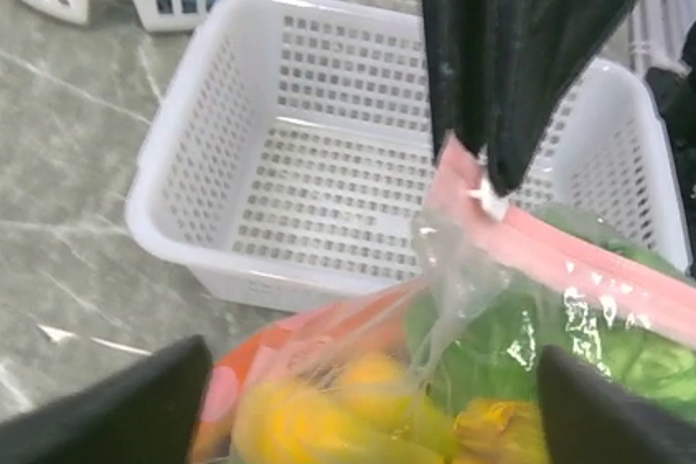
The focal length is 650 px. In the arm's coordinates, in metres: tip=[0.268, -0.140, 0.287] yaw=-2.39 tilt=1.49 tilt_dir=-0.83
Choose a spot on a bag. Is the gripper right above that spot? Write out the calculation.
Bag: at (424, 451)
Where the gripper would land: (352, 443)
Gap right in the image ≈ 0.021 m
Gap up in the image ≈ -0.004 m
Image right, in the arm's axes = (cos(yaw), sin(yaw)) = (cos(-2.39), sin(-2.39)) = (-0.731, -0.683)
Image up, in the arm's axes = (-sin(yaw), cos(yaw)) = (0.683, -0.731)
Move = gap right × image right + gap up × image up = 0.021 × (-0.731, -0.683) + (-0.004) × (0.683, -0.731) = (-0.018, -0.011) m
Target = tip + move = (0.268, -0.140) + (-0.018, -0.011) = (0.250, -0.151) m
Length of the move = √((-0.018)² + (-0.011)²) = 0.021 m
Lined up (within 0.02 m)? 0.021 ≥ 0.02, so no
